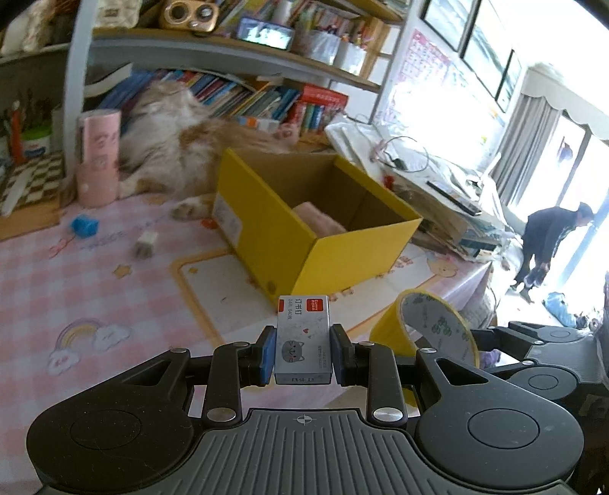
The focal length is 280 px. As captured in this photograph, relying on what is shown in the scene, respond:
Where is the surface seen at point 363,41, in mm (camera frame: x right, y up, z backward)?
(178, 686, -674)

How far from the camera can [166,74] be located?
20.58 inches

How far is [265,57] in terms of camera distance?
2.157 feet

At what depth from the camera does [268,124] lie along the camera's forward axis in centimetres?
74.8

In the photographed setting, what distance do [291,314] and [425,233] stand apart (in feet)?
2.101

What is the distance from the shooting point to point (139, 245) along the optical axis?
1.081 feet

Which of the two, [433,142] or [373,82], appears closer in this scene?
[373,82]

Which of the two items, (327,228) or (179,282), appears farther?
(327,228)

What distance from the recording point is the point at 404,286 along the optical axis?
0.465m

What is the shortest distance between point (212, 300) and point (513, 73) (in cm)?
350.2

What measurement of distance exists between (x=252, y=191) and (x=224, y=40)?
481 millimetres

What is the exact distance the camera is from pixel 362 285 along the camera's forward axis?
0.433 m

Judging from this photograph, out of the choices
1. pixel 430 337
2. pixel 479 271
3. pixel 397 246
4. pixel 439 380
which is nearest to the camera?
pixel 439 380

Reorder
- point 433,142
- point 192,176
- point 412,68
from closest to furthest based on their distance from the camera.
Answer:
point 192,176
point 412,68
point 433,142

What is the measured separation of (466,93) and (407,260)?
2.018m

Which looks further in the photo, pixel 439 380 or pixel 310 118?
pixel 310 118

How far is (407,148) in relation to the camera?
2.807 feet

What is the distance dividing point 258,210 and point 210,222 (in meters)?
0.158

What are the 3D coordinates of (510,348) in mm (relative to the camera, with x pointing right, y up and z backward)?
(157, -66, -171)

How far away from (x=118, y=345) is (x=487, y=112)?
307.1cm

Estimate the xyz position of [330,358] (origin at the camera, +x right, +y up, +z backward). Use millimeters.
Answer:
(11, -43, -122)

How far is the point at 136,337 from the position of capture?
0.811 feet

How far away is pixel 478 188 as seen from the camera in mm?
2145
